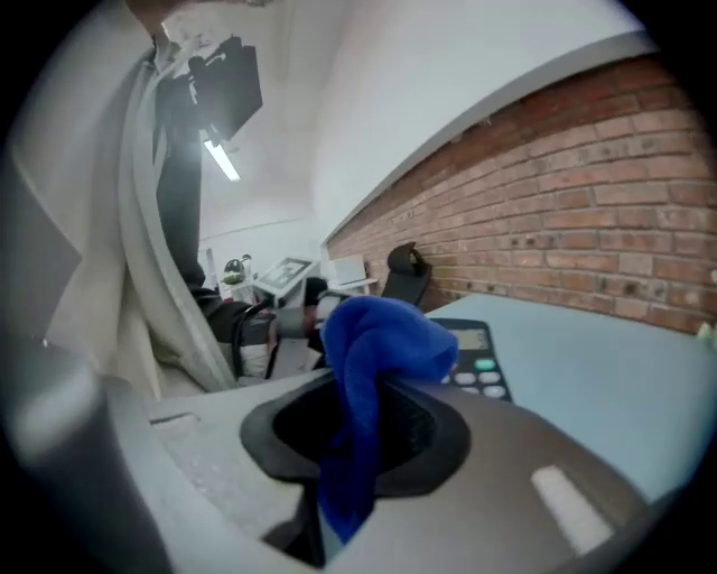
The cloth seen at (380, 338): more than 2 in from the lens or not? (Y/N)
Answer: Y
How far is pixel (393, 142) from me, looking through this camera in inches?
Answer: 29 in
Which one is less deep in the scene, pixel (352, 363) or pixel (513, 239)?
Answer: pixel (352, 363)
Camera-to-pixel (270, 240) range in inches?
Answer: 138 in
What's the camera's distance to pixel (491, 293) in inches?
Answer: 24 in
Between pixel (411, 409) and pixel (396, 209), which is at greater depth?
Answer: pixel (396, 209)
